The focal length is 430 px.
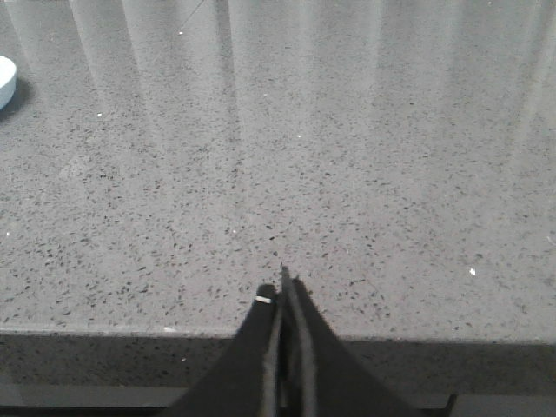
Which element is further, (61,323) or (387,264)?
(387,264)

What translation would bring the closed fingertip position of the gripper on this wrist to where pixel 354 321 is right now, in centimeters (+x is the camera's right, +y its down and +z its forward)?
(2.9, 1.7, 5.4)

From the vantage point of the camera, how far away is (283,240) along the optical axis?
0.689 ft

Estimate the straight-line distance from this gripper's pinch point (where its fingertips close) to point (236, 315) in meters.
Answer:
0.062

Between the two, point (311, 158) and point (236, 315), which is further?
point (311, 158)

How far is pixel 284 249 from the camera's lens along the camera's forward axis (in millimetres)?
205

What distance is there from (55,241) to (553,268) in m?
0.234

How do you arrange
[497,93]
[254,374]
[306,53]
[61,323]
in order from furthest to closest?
[306,53]
[497,93]
[61,323]
[254,374]

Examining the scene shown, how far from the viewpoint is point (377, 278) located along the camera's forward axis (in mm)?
188

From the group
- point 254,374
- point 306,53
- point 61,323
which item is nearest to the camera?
point 254,374

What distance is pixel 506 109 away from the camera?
1.059 feet

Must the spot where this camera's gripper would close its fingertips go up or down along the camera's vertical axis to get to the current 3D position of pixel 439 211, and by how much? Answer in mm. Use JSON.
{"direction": "up", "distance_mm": 25}

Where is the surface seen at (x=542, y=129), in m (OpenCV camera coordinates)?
(0.183, -0.047, 0.296)

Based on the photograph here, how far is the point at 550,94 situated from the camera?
0.345 m

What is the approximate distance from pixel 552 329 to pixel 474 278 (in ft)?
0.109

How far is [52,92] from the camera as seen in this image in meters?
0.373

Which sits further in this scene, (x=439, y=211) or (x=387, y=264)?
(x=439, y=211)

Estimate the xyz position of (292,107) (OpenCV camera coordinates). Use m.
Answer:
(0.013, -0.072, 0.337)

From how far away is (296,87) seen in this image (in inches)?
14.58

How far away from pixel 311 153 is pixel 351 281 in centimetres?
11.3

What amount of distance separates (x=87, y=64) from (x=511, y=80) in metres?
0.397

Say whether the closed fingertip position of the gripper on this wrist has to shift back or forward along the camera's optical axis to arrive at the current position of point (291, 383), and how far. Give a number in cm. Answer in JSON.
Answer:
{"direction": "back", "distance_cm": 3.0}

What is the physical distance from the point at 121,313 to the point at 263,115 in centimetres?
19.3

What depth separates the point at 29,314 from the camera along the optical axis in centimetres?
17.7

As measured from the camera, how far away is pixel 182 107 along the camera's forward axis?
13.46 inches

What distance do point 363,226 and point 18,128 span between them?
0.264 meters

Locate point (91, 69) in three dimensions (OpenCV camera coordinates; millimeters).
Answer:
(-180, -127, 422)
